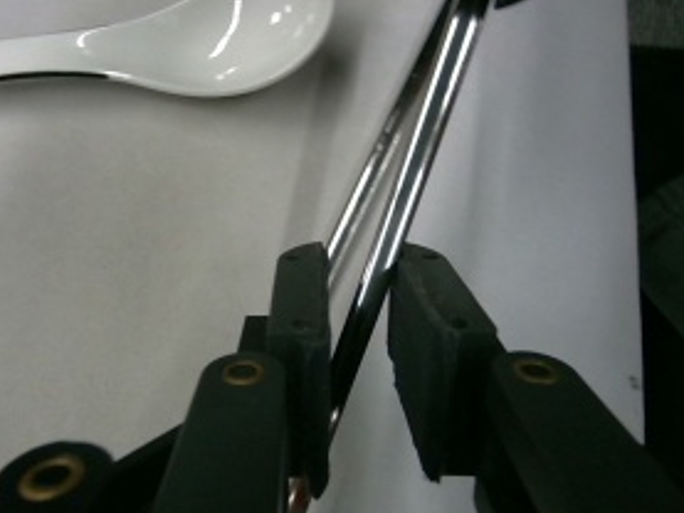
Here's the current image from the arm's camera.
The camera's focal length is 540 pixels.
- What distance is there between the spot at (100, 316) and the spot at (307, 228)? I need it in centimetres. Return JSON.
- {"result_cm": 5.9}
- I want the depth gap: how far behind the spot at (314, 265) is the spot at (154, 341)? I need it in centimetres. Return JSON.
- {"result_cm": 3.8}
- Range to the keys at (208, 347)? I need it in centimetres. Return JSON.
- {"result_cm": null}
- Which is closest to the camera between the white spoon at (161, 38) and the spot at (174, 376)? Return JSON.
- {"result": "spot at (174, 376)"}
